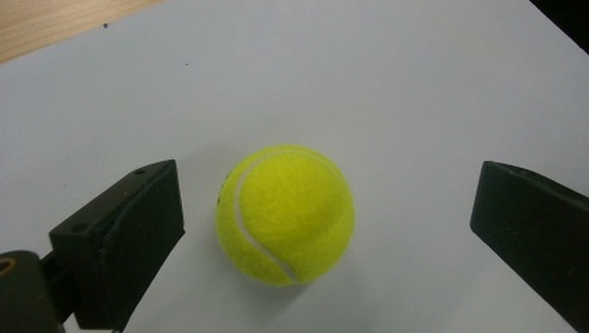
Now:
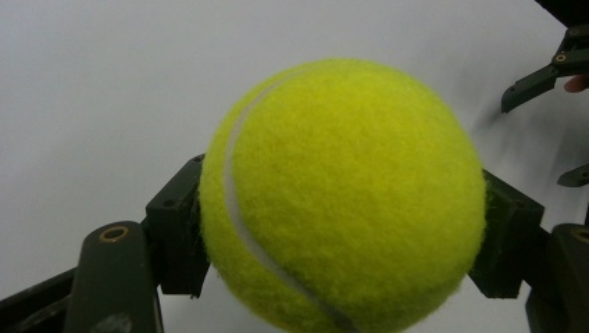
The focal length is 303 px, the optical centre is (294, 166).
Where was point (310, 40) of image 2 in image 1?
[433, 155]
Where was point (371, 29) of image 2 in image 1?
[492, 145]
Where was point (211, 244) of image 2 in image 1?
on the gripper
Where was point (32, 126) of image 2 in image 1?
hidden
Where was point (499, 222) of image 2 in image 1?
moved
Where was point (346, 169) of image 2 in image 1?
moved
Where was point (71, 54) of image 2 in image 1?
[214, 156]
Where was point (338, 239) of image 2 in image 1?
moved
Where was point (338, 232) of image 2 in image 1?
moved
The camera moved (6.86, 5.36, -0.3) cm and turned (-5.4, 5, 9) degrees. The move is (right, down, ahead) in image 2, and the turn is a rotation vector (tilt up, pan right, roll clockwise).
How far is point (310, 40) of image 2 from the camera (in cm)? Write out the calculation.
Same point in image 1: (433, 155)
Lens distortion: small
With the camera's turn undone = (433, 155) rotated by (5.4, -5, -9) degrees = (398, 108)
Disparity in x = 398 − 310 = 88 px
Pixels from centre = 398 − 294 = 104 px
Depth = (focal length × move right − pixels from centre × move ahead) / disparity = (303 × 6.86 − 104 × (-0.3)) / 88 = (2078.58 − (-31.2)) / 88 = 2109.78 / 88 = 24.0 cm
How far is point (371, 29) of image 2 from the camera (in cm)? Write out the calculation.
Same point in image 1: (492, 145)
Lens distortion: small
With the camera's turn undone = (492, 145) rotated by (5.4, -5, -9) degrees = (451, 90)
Disparity in x = 451 − 371 = 80 px
Pixels from centre = 451 − 294 = 157 px
Depth = (focal length × move right − pixels from centre × move ahead) / disparity = (303 × 6.86 − 157 × (-0.3)) / 80 = (2078.58 − (-47.1)) / 80 = 2125.68 / 80 = 26.6 cm
